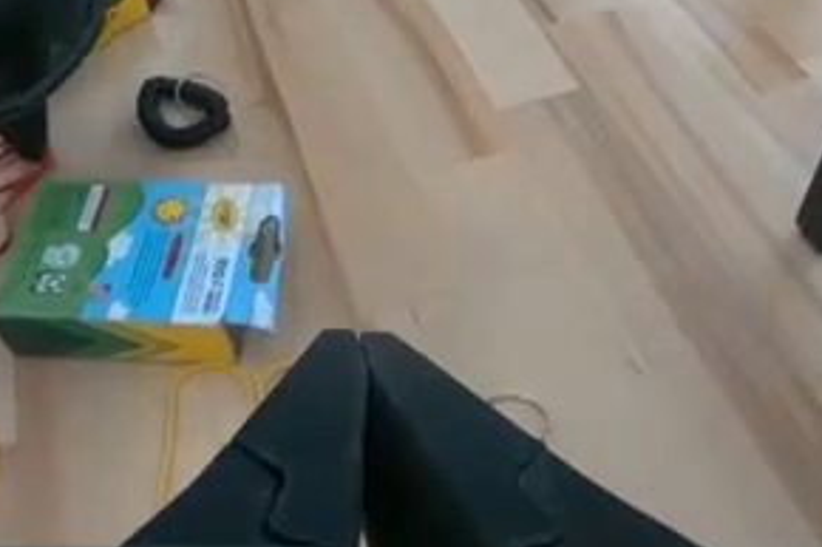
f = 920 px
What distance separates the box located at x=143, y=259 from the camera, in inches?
14.3

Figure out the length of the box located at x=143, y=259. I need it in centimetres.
11.0

